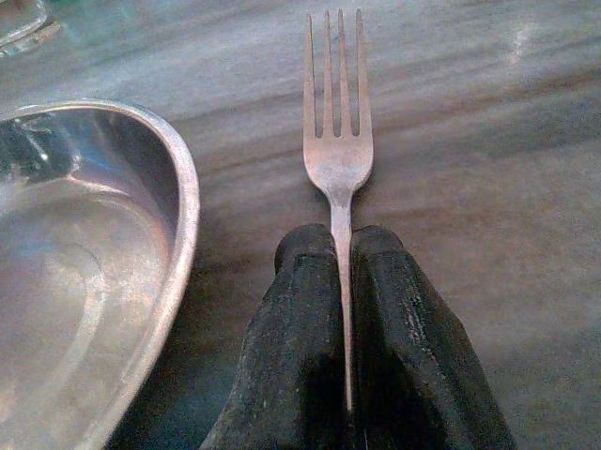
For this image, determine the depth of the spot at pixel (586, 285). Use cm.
8.3 cm.
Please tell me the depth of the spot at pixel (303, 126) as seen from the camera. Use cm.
13.4 cm.
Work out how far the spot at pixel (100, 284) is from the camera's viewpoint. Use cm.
11.7 cm.
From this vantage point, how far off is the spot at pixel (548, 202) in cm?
9.8 cm.
